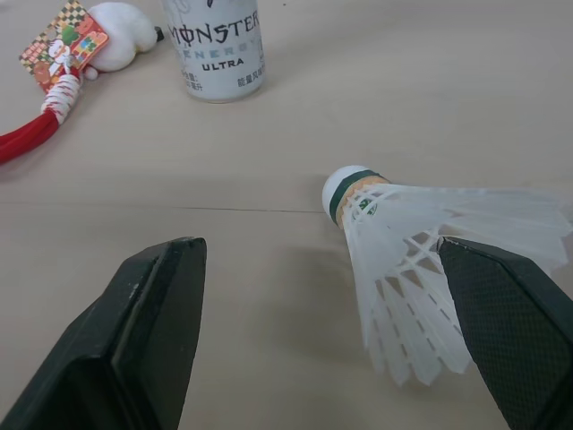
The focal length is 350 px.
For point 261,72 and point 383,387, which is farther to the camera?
point 261,72

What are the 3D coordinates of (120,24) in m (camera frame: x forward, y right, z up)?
(0.270, -0.130, 0.148)

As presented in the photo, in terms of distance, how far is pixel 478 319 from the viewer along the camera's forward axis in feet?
0.263

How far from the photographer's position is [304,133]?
0.185m

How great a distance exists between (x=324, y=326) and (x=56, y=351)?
72 millimetres

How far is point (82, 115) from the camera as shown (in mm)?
228

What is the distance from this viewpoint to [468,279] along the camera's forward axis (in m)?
0.084

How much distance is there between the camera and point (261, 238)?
5.39 inches

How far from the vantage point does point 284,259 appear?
12.9cm

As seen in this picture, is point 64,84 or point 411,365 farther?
point 64,84

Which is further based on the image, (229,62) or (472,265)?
(229,62)

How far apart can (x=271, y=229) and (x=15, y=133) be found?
0.568 ft

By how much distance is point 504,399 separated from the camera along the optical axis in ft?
0.231

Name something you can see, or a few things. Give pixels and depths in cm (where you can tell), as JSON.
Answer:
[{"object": "shuttlecock", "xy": [403, 233]}, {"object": "can", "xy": [213, 49], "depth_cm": 20.2}, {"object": "red charm", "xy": [63, 54], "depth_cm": 25.6}]

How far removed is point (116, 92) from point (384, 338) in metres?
0.239

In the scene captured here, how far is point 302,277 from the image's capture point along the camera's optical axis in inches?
4.84

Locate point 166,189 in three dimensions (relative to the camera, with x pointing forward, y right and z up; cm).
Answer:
(16.3, -5.6, 1.2)

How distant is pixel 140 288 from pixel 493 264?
2.84 inches
